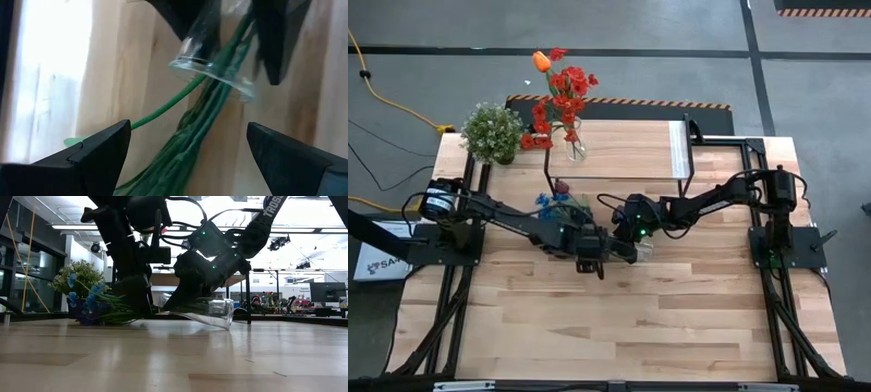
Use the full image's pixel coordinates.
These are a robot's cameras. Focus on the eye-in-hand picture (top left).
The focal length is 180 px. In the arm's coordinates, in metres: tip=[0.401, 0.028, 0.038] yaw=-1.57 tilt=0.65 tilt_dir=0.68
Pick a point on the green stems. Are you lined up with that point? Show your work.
Green stems: pixel (209, 117)
Spot straight below the gripper: (191, 130)
Error right in the image ≈ 0.013 m
Error up in the image ≈ 0.008 m
Image right, in the arm's axes = (cos(yaw), sin(yaw)) = (cos(-1.57), sin(-1.57)) = (0.001, -1.000)
Image up, in the arm's axes = (-sin(yaw), cos(yaw)) = (1.000, 0.001)
Move = error right × image right + error up × image up = 0.013 × (0.001, -1.000) + 0.008 × (1.000, 0.001) = (0.008, -0.013) m
Goal = tip + move = (0.401, 0.028) + (0.008, -0.013) = (0.409, 0.015) m
Distance to move = √(0.008² + (-0.013)²) = 0.015 m
Lined up (within 0.02 m)? 0.015 < 0.02, so yes
